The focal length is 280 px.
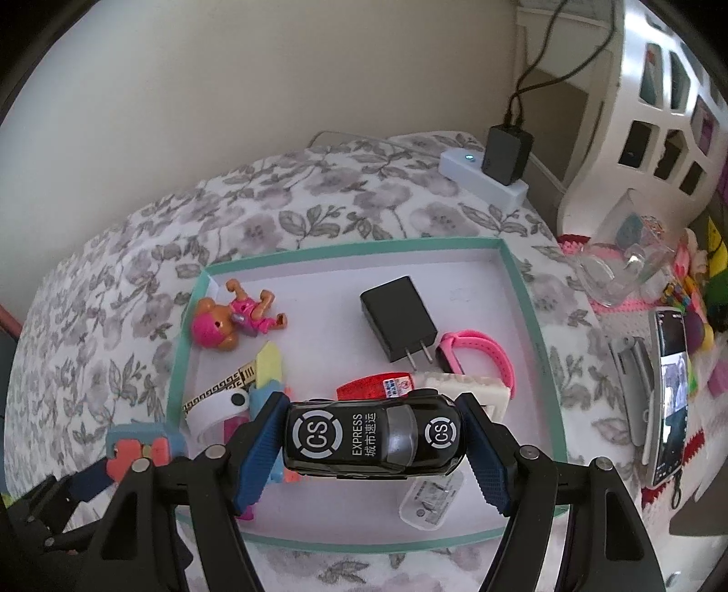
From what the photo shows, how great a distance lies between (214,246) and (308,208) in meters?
0.127

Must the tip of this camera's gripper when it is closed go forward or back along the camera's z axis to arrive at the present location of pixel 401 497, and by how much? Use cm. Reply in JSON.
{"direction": "forward", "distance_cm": 3.4}

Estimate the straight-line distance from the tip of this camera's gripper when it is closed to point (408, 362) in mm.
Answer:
86

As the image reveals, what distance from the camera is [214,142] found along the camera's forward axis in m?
0.372

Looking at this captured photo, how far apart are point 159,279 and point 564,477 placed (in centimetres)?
41.8

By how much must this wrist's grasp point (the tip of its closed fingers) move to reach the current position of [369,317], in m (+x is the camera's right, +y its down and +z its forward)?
(-0.001, -0.039, 0.080)

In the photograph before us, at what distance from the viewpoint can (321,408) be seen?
96 millimetres

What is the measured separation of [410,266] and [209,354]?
0.666 ft

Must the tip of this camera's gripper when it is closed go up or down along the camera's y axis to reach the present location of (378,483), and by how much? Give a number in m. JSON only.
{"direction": "down", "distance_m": 0.075}

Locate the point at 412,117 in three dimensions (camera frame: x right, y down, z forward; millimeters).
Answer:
(77, -360, 396)

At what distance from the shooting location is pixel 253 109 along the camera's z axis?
34.1 cm

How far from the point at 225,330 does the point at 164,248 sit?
23.3cm

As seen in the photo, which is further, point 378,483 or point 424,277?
point 424,277

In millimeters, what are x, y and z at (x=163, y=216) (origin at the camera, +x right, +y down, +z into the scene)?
(-357, -180, 364)

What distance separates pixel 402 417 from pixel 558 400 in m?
0.138

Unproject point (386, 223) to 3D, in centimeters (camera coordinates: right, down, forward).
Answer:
(1.9, -10.5, 28.9)

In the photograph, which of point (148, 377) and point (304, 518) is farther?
point (148, 377)

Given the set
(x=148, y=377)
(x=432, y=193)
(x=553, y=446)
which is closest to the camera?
(x=553, y=446)

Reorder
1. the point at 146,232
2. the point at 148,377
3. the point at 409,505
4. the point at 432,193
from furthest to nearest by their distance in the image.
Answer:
the point at 146,232, the point at 432,193, the point at 148,377, the point at 409,505

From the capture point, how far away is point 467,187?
1.014 ft

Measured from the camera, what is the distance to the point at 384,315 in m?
0.199

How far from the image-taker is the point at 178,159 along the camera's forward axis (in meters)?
0.374

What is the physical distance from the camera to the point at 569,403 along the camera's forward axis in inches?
7.07

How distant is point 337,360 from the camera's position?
0.708ft

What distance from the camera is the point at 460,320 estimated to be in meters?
0.224

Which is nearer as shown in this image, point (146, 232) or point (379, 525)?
point (379, 525)

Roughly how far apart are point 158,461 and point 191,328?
0.129 m
